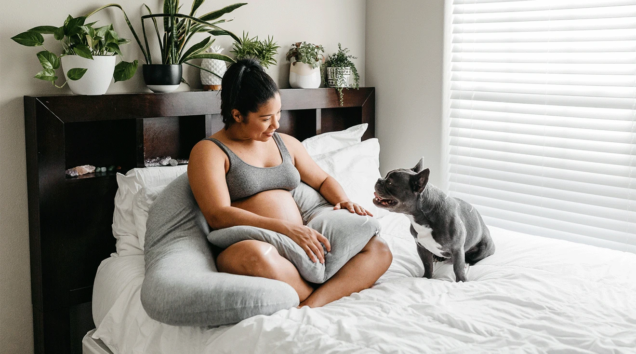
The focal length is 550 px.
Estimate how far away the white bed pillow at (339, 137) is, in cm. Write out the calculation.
Endpoints: (301, 143), (368, 125)
Physical size ≈ 36.8 cm
Apparent size = √((368 - 301)² + (143 - 125)²) = 69 px
Depth = focal length × physical size / apparent size = 550 × 36.8 / 69 = 293.3 cm
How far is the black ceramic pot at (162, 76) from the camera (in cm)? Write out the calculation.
Endpoints: (143, 78), (181, 78)
Physical size ≈ 16.6 cm
Apparent size = 181 - 143 = 38 px
Depth = focal length × physical size / apparent size = 550 × 16.6 / 38 = 240.3 cm
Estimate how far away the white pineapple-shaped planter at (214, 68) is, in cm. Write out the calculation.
Endpoints: (216, 45), (210, 90)
Physical size ≈ 21.2 cm
Apparent size = √((216 - 210)² + (90 - 45)²) = 45 px
Depth = focal length × physical size / apparent size = 550 × 21.2 / 45 = 259.1 cm
